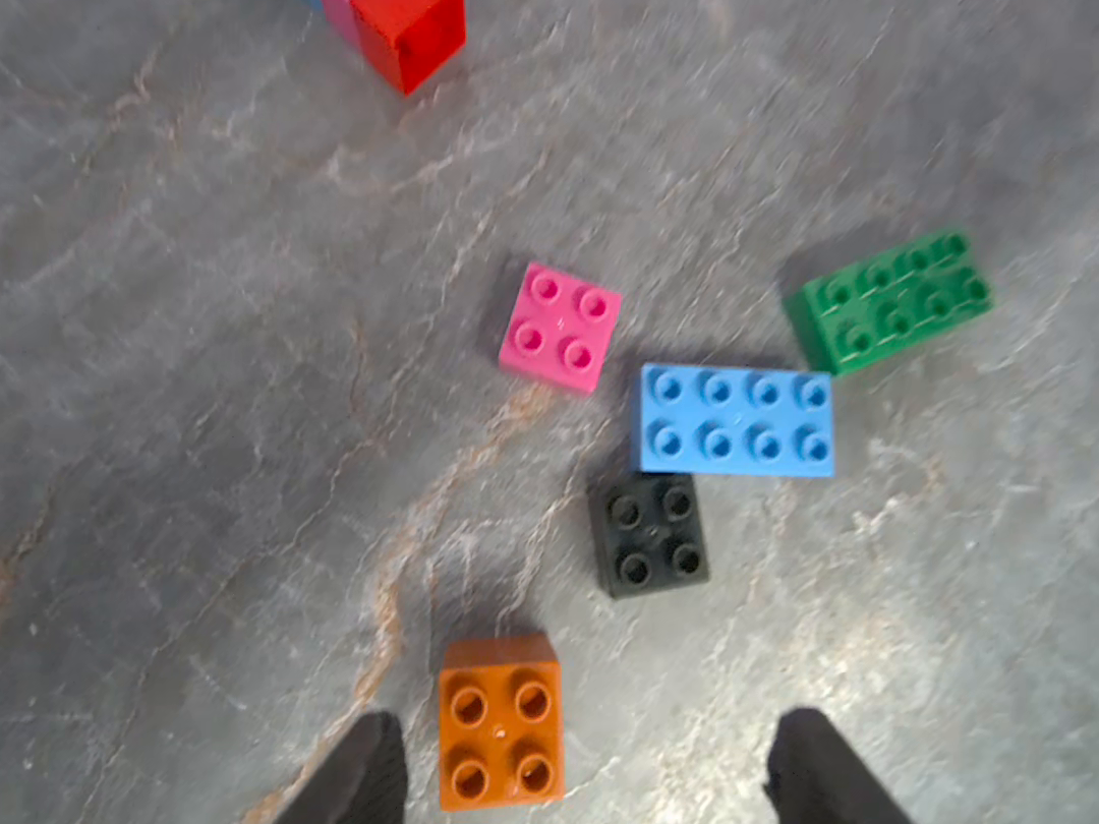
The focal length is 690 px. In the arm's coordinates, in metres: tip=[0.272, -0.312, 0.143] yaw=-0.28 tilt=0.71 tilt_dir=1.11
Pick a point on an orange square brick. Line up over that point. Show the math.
Orange square brick: pixel (499, 691)
Where the gripper would land: (525, 636)
Gap right in the image ≈ -0.007 m
Gap up in the image ≈ -0.010 m
Image right, in the arm's axes = (cos(yaw), sin(yaw)) = (cos(-0.28), sin(-0.28)) = (0.961, -0.276)
Image up, in the arm's axes = (-sin(yaw), cos(yaw)) = (0.276, 0.961)
Move = gap right × image right + gap up × image up = -0.007 × (0.961, -0.276) + (-0.010) × (0.276, 0.961) = (-0.009, -0.008) m
Goal = tip + move = (0.272, -0.312) + (-0.009, -0.008) = (0.263, -0.320) m
Distance to move = √((-0.009)² + (-0.008)²) = 0.012 m
Lined up before the move (within 0.02 m)? 0.012 < 0.02, so yes
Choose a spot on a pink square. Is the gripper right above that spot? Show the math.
Pink square: pixel (553, 343)
Where the gripper would land: (525, 636)
Gap right in the image ≈ 0.008 m
Gap up in the image ≈ 0.081 m
Image right, in the arm's axes = (cos(yaw), sin(yaw)) = (cos(-0.28), sin(-0.28)) = (0.961, -0.276)
Image up, in the arm's axes = (-sin(yaw), cos(yaw)) = (0.276, 0.961)
Move = gap right × image right + gap up × image up = 0.008 × (0.961, -0.276) + 0.081 × (0.276, 0.961) = (0.030, 0.076) m
Goal = tip + move = (0.272, -0.312) + (0.030, 0.076) = (0.302, -0.236) m
Distance to move = √(0.030² + 0.076²) = 0.082 m
Lined up (within 0.02 m)? 0.082 ≥ 0.02, so no
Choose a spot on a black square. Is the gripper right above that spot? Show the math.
Black square: pixel (647, 526)
Where the gripper would land: (525, 636)
Gap right in the image ≈ 0.038 m
Gap up in the image ≈ 0.028 m
Image right, in the arm's axes = (cos(yaw), sin(yaw)) = (cos(-0.28), sin(-0.28)) = (0.961, -0.276)
Image up, in the arm's axes = (-sin(yaw), cos(yaw)) = (0.276, 0.961)
Move = gap right × image right + gap up × image up = 0.038 × (0.961, -0.276) + 0.028 × (0.276, 0.961) = (0.044, 0.016) m
Goal = tip + move = (0.272, -0.312) + (0.044, 0.016) = (0.316, -0.296) m
Distance to move = √(0.044² + 0.016²) = 0.047 m
Lined up (within 0.02 m)? 0.047 ≥ 0.02, so no
